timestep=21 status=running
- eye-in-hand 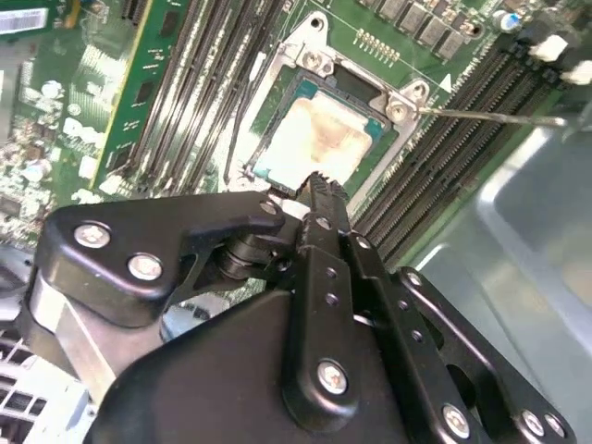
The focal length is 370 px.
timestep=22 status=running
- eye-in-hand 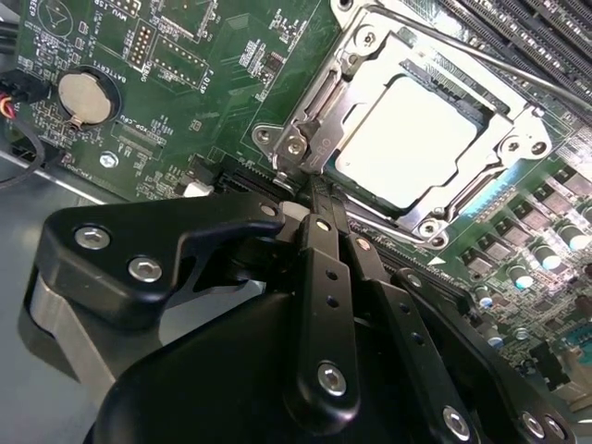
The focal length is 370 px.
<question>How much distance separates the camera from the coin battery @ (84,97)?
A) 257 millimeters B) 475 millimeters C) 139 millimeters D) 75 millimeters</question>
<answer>C</answer>
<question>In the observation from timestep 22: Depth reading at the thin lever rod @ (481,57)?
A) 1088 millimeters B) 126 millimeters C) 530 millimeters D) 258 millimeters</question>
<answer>B</answer>
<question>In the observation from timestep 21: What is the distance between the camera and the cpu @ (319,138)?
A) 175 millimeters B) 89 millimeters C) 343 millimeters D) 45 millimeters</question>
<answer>A</answer>
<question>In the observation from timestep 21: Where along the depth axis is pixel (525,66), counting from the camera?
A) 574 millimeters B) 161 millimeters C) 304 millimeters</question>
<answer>B</answer>
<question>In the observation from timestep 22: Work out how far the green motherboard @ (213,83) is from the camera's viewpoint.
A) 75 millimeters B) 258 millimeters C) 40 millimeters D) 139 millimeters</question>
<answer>D</answer>
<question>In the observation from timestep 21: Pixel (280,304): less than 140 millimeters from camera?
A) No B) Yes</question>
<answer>B</answer>
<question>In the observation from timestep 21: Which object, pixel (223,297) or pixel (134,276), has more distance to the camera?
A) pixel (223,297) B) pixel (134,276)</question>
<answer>A</answer>
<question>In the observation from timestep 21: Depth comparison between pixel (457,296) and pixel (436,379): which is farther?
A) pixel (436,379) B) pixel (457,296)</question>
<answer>B</answer>
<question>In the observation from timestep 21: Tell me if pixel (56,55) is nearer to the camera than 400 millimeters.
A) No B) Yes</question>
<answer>B</answer>
